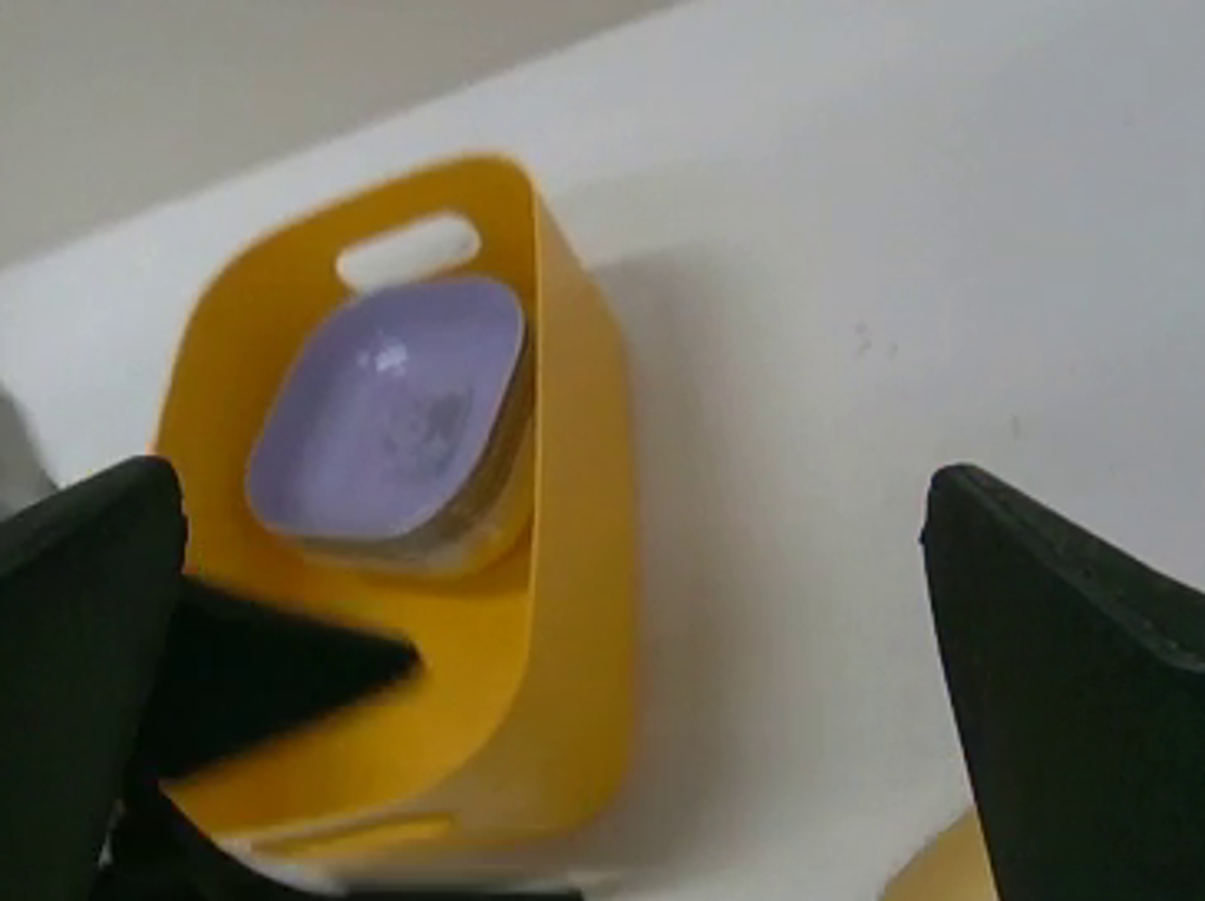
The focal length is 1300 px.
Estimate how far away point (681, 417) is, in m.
0.628
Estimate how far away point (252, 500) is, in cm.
62.3
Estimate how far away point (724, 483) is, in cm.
59.5
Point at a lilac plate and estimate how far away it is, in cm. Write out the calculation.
Position in the image: (387, 404)
Edges: (337, 538), (433, 281)
Apparent span = √((433 - 337)² + (538 - 281)²) = 274 px
Real span ≈ 13.6 cm
Depth = focal length × real span / apparent span = 1300 × 13.6 / 274 = 64.5 cm
